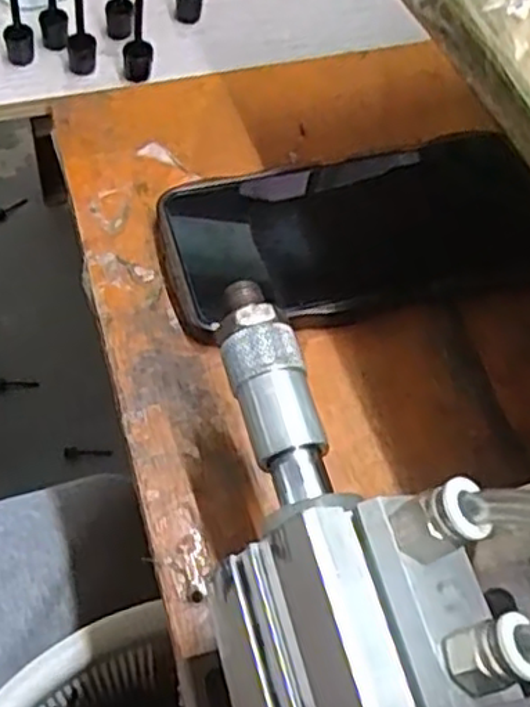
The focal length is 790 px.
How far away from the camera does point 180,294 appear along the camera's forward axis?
33.0 cm

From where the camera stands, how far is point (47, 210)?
1.231m

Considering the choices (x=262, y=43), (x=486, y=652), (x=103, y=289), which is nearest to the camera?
(x=486, y=652)

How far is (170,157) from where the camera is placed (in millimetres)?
378

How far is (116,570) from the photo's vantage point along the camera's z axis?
0.482 metres

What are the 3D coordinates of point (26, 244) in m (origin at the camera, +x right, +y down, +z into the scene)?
(-0.376, -0.171, 1.207)

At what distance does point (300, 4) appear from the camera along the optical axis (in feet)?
1.491

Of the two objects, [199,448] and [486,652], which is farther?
[199,448]

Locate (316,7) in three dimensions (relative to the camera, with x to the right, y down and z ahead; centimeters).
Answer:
(2.5, -19.0, 45.4)

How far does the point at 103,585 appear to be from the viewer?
47.8 cm

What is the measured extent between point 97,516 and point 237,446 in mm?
213

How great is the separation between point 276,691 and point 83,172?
0.253 meters

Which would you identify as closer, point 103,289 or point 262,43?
point 103,289

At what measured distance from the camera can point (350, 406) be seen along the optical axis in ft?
1.074

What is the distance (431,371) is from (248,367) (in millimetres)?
118

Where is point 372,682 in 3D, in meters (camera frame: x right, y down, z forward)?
(0.022, 0.071, 0.176)

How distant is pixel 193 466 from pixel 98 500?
213 millimetres

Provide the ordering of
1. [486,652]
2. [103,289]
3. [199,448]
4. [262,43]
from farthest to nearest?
[262,43] → [103,289] → [199,448] → [486,652]

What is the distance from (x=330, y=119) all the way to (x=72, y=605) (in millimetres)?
306

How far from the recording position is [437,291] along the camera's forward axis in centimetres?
34.7

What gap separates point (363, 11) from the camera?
1.480 ft

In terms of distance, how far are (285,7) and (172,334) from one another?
226 mm
